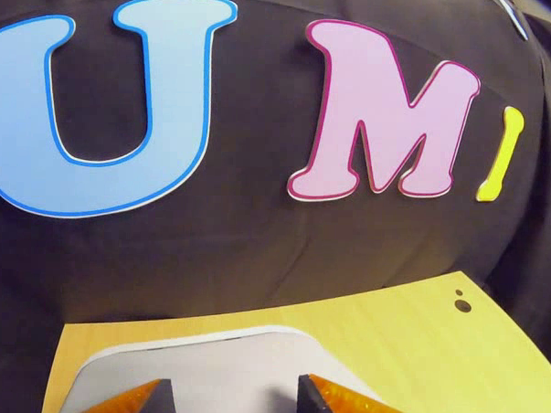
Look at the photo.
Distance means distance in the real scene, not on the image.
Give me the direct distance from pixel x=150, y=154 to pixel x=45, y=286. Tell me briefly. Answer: Going straight from pixel x=150, y=154 to pixel x=45, y=286 covers 322 millimetres.
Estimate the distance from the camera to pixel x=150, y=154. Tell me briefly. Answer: The depth of pixel x=150, y=154 is 316 millimetres.
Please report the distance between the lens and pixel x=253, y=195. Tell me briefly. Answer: Looking through the camera, pixel x=253, y=195 is about 413 millimetres away.
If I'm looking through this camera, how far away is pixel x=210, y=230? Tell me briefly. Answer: The camera depth at pixel x=210, y=230 is 418 millimetres.
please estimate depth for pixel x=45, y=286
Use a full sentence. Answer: In this image, the depth of pixel x=45, y=286 is roughly 360 millimetres.
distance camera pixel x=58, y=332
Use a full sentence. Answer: From where the picture was taken, pixel x=58, y=332 is about 437 millimetres away.
